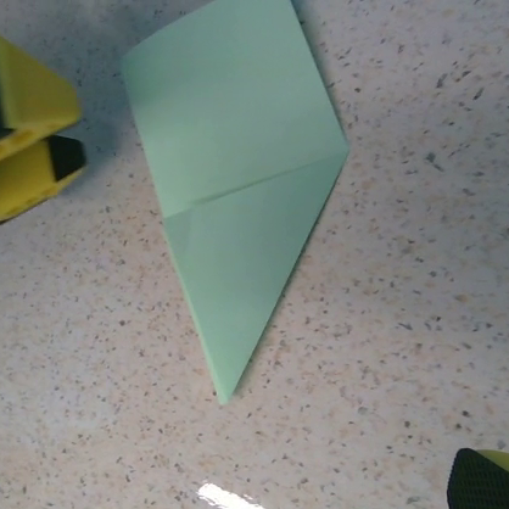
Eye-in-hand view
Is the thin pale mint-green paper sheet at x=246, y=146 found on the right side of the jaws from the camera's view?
yes
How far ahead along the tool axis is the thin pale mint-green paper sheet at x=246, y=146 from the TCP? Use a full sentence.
The fingertips would come level with the thin pale mint-green paper sheet at x=246, y=146 after a forward move of 18.4 cm.
